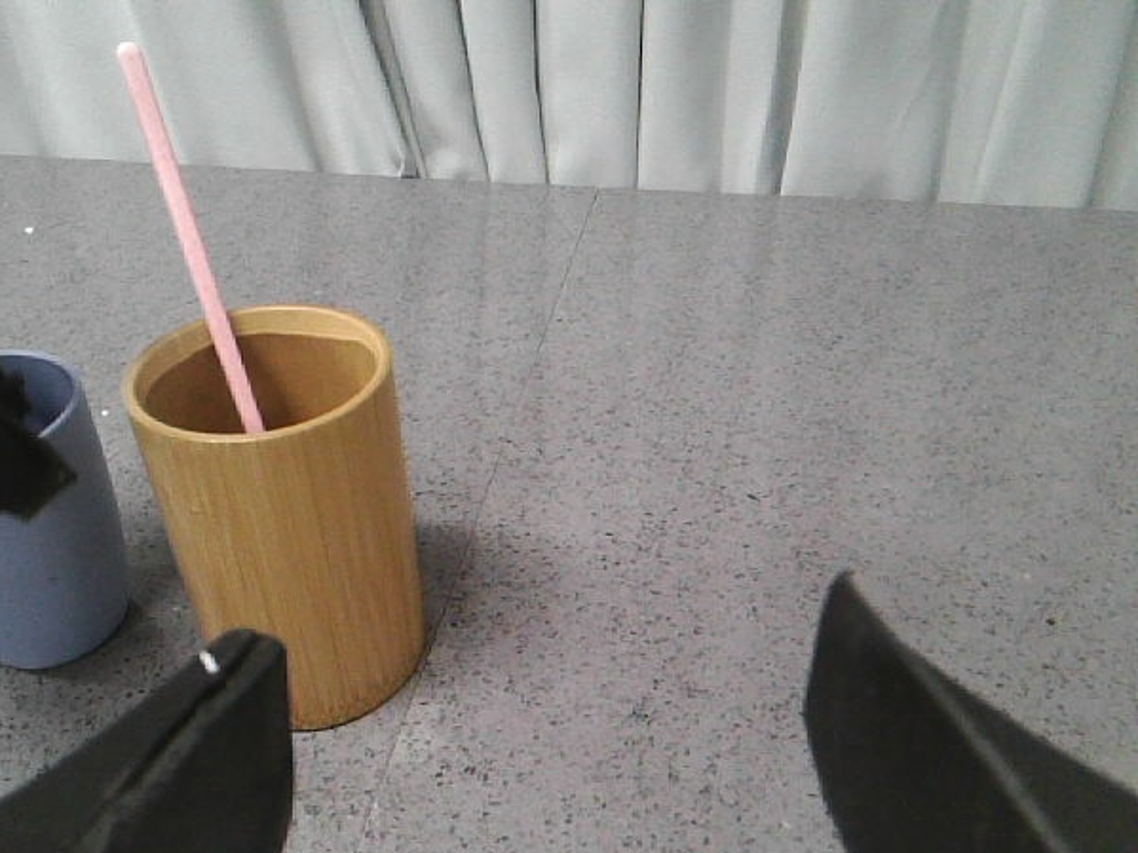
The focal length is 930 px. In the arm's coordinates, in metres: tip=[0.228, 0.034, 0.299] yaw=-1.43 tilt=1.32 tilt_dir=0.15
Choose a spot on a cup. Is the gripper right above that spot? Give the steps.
Cup: at (291, 532)
Going straight down, the gripper lands: below the picture
Gap right in the picture ~ -0.080 m
Gap up in the picture ~ 0.140 m
Picture right, in the arm's axes = (cos(yaw), sin(yaw)) = (cos(-1.43), sin(-1.43)) = (0.140, -0.990)
Picture up, in the arm's axes = (-sin(yaw), cos(yaw)) = (0.990, 0.140)
Move = gap right * picture right + gap up * picture up = -0.080 * (0.140, -0.990) + 0.140 * (0.990, 0.140) = (0.127, 0.099) m
New position = tip + move = (0.228, 0.034) + (0.127, 0.099) = (0.355, 0.133) m
Length of the move = sqrt(0.127**2 + 0.099**2) = 0.161 m
Lined up (within 0.02 m)? 0.161 >= 0.02, so no
